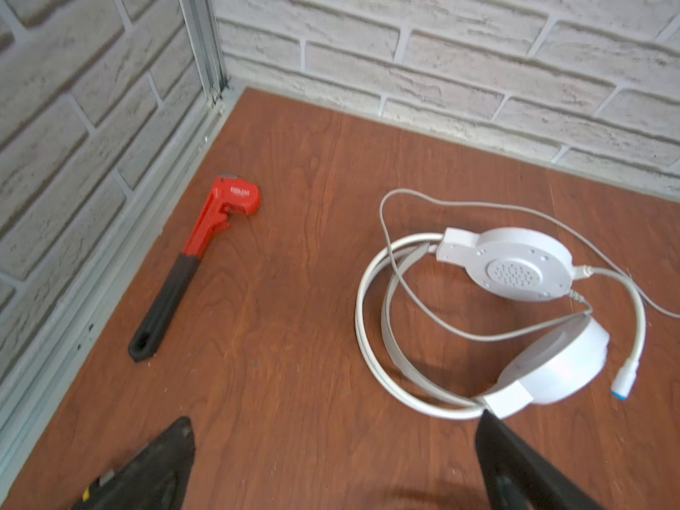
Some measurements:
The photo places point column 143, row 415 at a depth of 252 mm.
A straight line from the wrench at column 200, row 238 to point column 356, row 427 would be 253 mm long.
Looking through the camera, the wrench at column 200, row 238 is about 328 mm away.
